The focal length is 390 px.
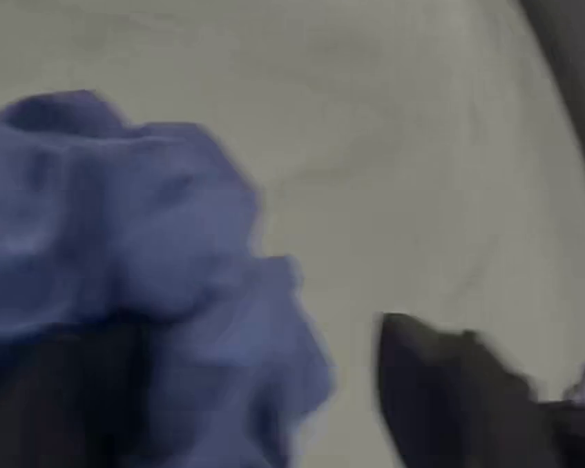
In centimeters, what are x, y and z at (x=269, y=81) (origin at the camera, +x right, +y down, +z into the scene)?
(-1.3, -8.4, 20.5)

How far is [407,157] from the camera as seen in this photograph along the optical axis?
26.4 centimetres

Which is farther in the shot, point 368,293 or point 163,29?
point 368,293

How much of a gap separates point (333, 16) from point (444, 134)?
0.134 metres

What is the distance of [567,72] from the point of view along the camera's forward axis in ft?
2.121

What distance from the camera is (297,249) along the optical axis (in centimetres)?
19.1

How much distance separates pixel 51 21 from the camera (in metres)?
0.137

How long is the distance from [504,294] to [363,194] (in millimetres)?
177

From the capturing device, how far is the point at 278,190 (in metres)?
0.192

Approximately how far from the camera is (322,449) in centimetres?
17.5

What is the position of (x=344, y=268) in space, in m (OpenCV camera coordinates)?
(0.027, 0.019, 0.206)

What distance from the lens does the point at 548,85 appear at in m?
0.624

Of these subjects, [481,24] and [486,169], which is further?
[481,24]

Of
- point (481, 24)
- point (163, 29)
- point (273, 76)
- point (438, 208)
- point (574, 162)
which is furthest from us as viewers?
point (574, 162)

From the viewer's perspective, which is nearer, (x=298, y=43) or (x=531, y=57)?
(x=298, y=43)

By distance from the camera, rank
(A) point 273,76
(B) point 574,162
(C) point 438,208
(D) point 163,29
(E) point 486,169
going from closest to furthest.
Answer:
(D) point 163,29 → (A) point 273,76 → (C) point 438,208 → (E) point 486,169 → (B) point 574,162

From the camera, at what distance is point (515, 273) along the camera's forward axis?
12.91 inches

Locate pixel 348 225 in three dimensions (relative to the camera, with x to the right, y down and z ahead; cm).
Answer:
(3.1, -0.4, 21.5)

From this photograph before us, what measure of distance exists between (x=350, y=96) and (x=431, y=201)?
0.309 feet

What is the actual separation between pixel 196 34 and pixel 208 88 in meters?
0.035

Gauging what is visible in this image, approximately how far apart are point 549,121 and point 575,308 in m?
0.311

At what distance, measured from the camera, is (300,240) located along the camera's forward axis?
0.193 m

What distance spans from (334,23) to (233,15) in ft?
0.297
